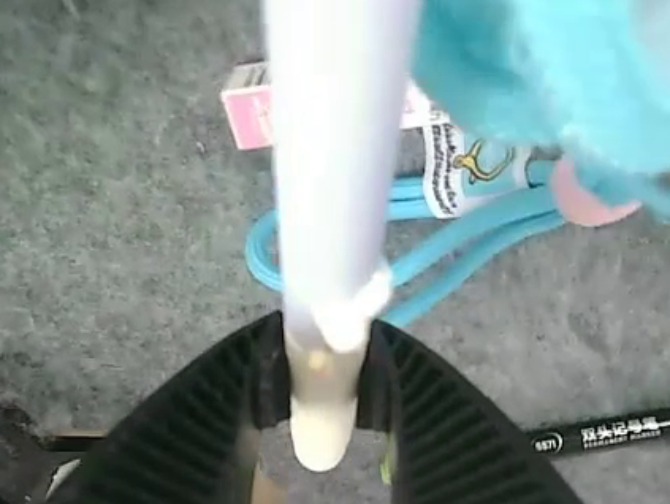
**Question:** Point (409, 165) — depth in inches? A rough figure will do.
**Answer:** roughly 7 inches

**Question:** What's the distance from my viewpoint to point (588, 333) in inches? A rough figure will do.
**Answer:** roughly 8 inches

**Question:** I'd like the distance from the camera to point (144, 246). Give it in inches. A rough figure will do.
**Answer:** roughly 8 inches

